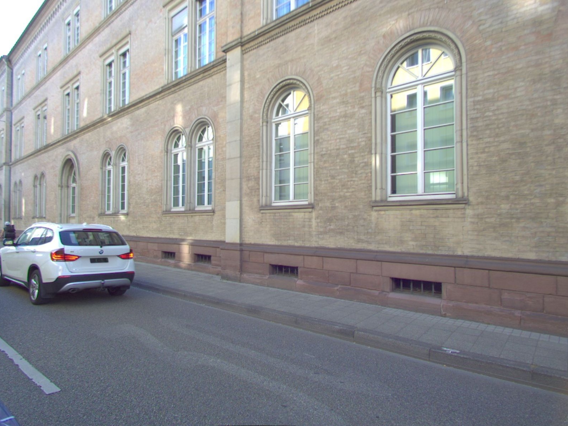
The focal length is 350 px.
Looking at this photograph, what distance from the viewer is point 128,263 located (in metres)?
6.45

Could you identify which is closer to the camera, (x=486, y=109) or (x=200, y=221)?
(x=486, y=109)

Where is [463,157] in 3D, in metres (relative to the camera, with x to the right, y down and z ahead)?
(2.75, -0.84, 5.68)

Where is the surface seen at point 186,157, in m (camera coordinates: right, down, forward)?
(-3.05, -1.68, 10.91)

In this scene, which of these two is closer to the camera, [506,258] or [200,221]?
[506,258]

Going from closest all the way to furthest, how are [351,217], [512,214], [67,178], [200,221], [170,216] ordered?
1. [512,214]
2. [351,217]
3. [200,221]
4. [170,216]
5. [67,178]

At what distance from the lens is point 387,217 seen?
252 inches

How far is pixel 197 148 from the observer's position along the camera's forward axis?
36.1 feet

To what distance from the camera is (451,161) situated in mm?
6488

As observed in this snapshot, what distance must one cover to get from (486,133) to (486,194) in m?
0.87

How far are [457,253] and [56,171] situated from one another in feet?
68.4

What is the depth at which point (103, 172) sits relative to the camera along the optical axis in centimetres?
1523

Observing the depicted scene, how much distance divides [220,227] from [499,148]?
673 centimetres

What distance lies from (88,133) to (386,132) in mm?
14867

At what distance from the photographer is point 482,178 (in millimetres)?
5506

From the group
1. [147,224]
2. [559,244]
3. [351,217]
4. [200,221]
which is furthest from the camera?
[147,224]

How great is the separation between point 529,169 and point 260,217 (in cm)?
515

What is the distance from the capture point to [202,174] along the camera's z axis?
443 inches

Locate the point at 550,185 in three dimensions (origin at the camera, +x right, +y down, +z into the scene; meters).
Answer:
(3.56, -0.35, 5.01)

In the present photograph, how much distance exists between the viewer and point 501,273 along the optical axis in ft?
17.0

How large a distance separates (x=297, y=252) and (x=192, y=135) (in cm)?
562

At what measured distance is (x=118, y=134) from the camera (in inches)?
553

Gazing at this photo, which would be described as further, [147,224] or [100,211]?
[100,211]
